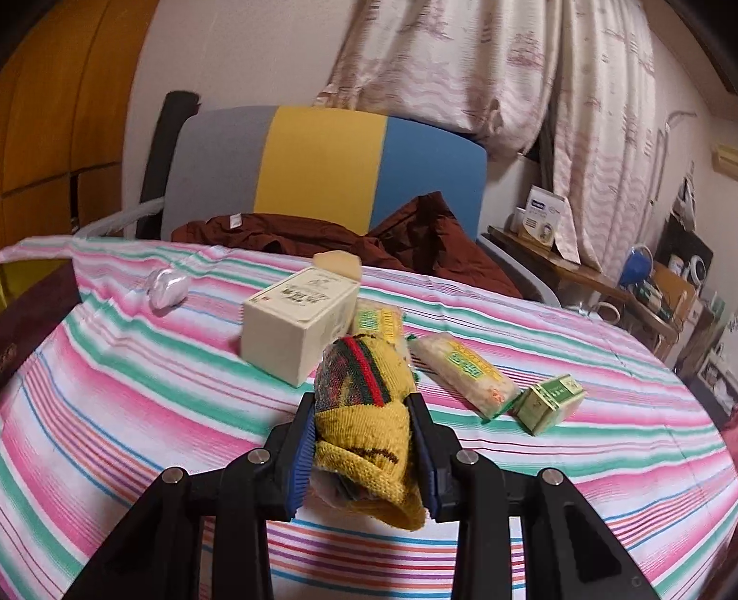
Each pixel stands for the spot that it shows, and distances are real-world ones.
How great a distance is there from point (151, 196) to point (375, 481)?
1.290 m

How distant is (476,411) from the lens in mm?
206

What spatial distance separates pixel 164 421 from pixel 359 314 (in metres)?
0.180

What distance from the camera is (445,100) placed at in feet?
2.818

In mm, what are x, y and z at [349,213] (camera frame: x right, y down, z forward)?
(-60, -276, 901)

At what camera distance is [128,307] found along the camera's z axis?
21.5 cm

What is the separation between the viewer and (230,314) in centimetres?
25.1

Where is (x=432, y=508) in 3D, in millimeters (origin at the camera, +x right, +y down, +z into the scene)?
(17, 54, 61)

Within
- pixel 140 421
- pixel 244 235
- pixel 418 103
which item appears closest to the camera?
pixel 140 421

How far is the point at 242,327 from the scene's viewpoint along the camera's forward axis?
18.8 centimetres

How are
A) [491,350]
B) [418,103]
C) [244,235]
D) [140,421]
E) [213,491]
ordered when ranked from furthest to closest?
[418,103]
[244,235]
[491,350]
[140,421]
[213,491]

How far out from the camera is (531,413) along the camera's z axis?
0.634 feet

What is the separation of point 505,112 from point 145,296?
44.73 inches

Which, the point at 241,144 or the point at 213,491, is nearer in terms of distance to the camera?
the point at 213,491

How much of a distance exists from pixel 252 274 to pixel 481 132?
38.64 inches

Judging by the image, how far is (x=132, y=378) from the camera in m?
0.150

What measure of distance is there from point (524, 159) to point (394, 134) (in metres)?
0.701

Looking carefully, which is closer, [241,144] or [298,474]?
[298,474]

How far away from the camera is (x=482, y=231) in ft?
4.171

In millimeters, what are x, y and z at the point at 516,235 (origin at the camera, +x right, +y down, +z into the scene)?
(649, -295, 1159)

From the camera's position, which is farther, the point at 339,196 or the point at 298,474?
the point at 339,196

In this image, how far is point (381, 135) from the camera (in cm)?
86.0

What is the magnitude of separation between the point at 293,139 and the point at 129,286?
77.5cm
